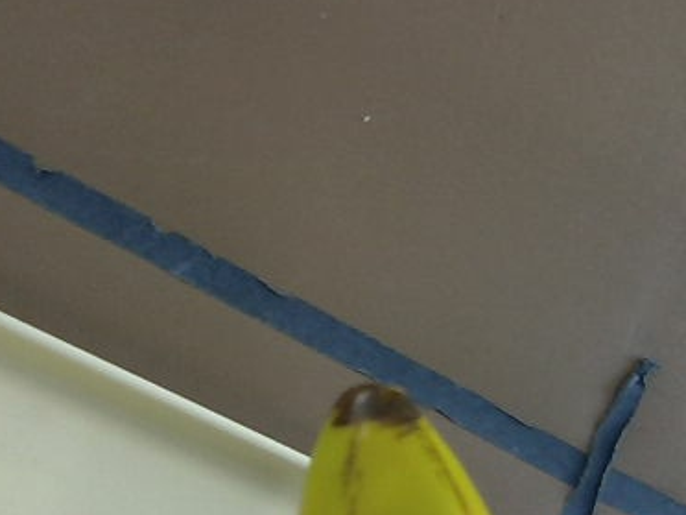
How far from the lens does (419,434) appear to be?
12.8cm

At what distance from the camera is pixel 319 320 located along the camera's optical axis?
22.0 centimetres

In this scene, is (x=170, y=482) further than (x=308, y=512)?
Yes

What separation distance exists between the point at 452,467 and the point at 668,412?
0.140m

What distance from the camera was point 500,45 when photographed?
0.245m

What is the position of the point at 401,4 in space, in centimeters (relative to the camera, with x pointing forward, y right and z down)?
(23.8, 1.6, -6.9)

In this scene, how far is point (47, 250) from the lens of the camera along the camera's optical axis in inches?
8.03

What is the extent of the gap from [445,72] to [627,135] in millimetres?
59

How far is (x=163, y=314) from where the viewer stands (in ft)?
0.687

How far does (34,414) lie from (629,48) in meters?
0.194

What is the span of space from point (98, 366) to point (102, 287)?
0.068ft

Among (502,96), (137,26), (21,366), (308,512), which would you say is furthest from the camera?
(502,96)

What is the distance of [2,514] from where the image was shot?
0.192m

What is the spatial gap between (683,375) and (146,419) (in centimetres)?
15.2

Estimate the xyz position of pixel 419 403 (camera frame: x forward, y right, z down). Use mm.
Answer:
(225, 20, 38)

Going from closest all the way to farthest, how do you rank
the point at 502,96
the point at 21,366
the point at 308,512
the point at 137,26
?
the point at 308,512 < the point at 21,366 < the point at 137,26 < the point at 502,96

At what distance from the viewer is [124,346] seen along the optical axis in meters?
0.206

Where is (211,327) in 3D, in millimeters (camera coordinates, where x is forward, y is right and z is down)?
(212, -33, 17)

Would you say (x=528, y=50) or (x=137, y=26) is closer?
(x=137, y=26)

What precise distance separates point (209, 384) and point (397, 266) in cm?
5.8

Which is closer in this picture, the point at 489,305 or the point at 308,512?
the point at 308,512

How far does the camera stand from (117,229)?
20.9cm

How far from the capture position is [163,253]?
21.1 cm
